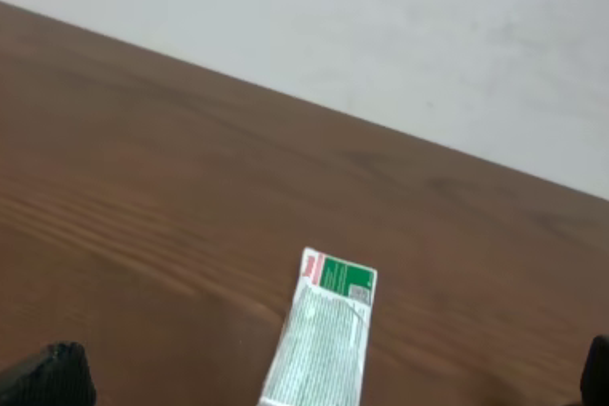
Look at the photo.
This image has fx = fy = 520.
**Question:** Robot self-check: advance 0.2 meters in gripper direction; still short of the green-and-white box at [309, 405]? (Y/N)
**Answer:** N

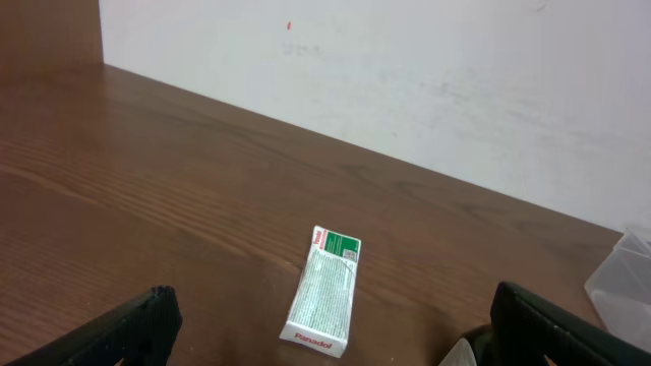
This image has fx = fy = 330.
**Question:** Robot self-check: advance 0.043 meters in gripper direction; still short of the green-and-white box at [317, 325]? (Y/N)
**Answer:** Y

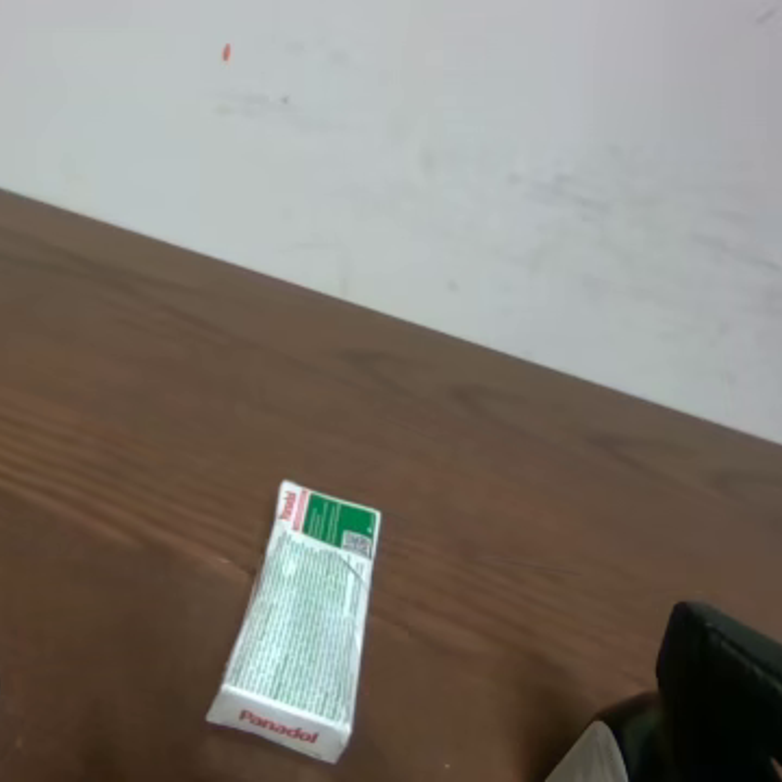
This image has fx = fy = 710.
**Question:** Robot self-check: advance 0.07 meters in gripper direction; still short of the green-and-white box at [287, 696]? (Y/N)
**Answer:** Y

